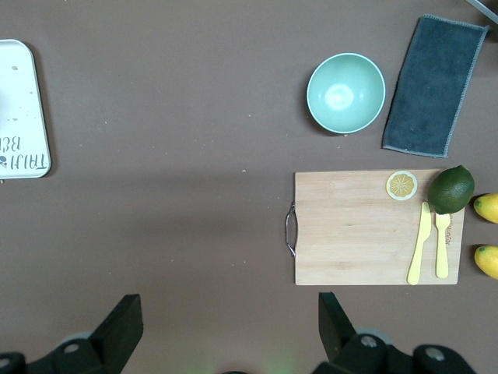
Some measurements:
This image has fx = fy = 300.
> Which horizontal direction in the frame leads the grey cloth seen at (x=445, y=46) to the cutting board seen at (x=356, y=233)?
Left
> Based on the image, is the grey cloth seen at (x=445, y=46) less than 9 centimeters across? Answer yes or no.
No
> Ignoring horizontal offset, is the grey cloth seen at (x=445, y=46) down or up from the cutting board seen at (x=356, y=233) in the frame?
Up
